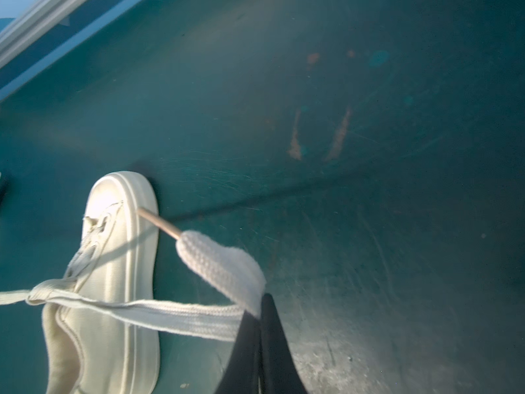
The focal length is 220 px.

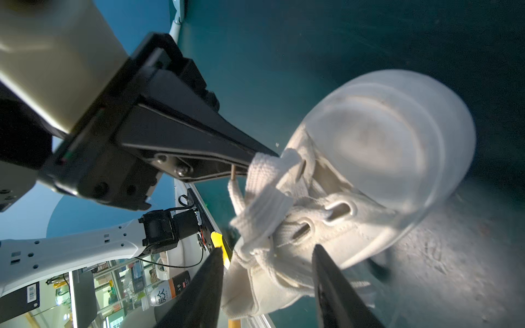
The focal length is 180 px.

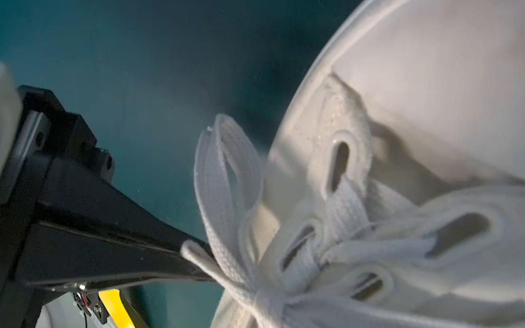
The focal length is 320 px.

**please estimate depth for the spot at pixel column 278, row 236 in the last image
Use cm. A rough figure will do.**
12

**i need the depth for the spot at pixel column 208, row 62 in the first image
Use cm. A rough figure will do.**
31

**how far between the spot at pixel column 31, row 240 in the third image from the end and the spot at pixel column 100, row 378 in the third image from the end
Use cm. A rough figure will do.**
33

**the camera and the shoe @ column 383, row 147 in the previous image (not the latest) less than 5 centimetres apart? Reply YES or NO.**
NO

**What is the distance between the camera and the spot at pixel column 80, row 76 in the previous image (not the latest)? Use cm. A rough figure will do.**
8

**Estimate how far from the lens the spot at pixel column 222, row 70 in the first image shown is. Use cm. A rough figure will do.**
30

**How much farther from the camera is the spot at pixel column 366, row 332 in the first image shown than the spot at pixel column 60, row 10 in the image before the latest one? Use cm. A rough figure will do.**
12

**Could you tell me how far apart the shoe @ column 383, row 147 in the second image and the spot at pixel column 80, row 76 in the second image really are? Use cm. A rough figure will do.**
14

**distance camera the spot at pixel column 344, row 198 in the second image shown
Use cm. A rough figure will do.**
10

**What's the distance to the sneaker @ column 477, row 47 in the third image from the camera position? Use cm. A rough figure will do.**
8

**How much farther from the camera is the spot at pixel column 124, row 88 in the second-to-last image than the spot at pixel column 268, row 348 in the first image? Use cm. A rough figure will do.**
3

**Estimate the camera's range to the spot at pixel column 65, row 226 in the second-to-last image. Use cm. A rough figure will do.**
59

